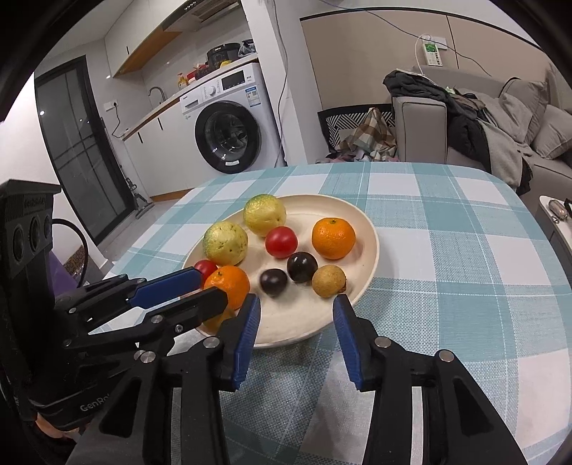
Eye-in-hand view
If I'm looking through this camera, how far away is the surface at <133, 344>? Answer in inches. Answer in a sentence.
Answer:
The estimated depth of the surface at <133, 344> from the camera is 3.4 in.
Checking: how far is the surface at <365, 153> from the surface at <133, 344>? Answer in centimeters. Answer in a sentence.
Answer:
A string stretched from the surface at <365, 153> to the surface at <133, 344> would measure 154.5 cm.
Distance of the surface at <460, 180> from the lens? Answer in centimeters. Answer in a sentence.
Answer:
The distance between the lens and the surface at <460, 180> is 27.3 cm.
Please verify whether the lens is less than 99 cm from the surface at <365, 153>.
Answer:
No
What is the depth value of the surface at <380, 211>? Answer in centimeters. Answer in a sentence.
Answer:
Measured from the camera, the surface at <380, 211> is 25.7 cm away.
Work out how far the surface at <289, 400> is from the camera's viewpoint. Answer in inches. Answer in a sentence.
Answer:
From the viewpoint of this photo, the surface at <289, 400> is 4.8 in away.
